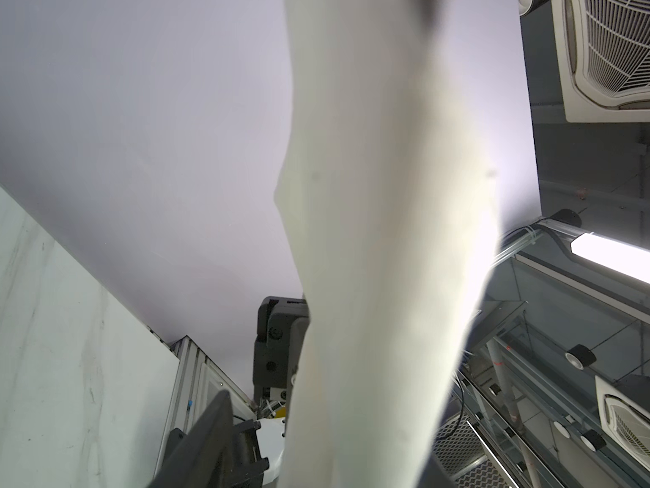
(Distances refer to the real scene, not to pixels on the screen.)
Input: What distance is there between pixel (223,126) and pixel (23,170)? No need to be exact. Don't use digits.
Output: Thirty-four centimetres.
Input: Report the point-to-point distance between pixel (156,284) and pixel (261,123). No need to be exact. Don't use digits.
Output: Thirty-eight centimetres.
Input: I'd like the distance from the camera to pixel (83,69). No need to be exact. Don't use digits.
Output: Forty-three centimetres.
